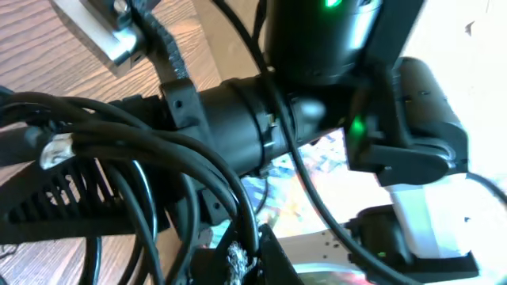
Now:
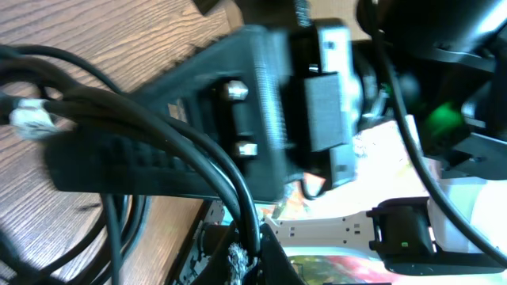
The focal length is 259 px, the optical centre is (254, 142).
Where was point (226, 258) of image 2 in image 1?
on the gripper
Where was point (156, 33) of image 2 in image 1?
hidden
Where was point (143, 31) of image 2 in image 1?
hidden
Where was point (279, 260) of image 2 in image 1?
on the gripper
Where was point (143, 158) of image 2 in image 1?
moved
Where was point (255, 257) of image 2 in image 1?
on the gripper
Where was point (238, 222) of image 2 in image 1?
on the gripper
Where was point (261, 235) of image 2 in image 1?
on the gripper
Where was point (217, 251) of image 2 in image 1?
on the gripper
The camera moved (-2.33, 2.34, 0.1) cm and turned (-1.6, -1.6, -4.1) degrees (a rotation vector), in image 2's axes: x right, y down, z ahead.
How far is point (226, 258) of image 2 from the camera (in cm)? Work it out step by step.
Same point in image 1: it moves with the camera, so can't triangulate
Depth ≈ 6.5 cm
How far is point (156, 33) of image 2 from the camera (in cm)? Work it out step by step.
Same point in image 1: hidden, so can't triangulate
Depth ≈ 47.6 cm
